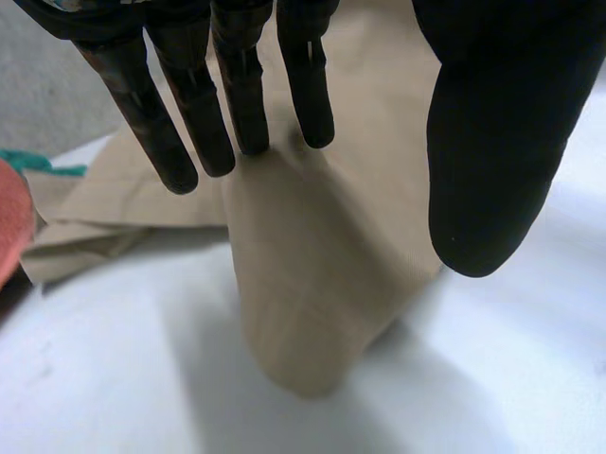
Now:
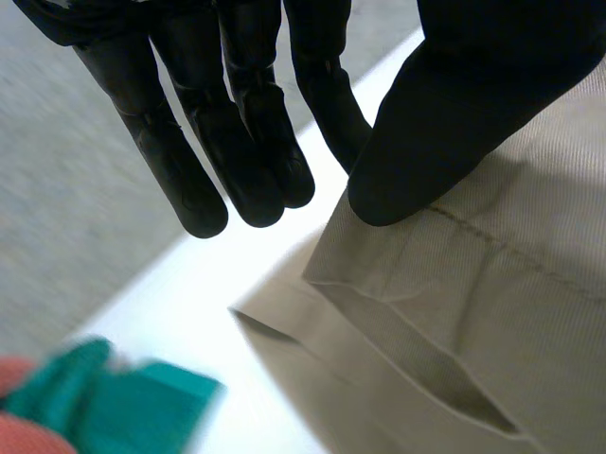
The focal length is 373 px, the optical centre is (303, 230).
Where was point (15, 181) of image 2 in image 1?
out of view
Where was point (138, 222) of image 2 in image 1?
[96, 97]
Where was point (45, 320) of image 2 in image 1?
out of view
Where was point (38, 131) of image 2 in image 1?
out of view
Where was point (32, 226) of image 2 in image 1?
out of view
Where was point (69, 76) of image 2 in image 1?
out of view
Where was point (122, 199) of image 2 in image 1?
[86, 71]
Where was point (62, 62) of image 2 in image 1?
out of view
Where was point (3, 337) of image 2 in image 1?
out of view
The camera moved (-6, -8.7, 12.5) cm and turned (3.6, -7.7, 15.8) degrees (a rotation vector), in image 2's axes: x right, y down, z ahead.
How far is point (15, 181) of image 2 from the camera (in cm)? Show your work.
Match in image 1: out of view, so can't triangulate
Estimated depth ≈ 51.4 cm
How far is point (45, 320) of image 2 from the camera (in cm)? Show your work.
Match in image 1: out of view, so can't triangulate
Estimated depth ≈ 56.4 cm
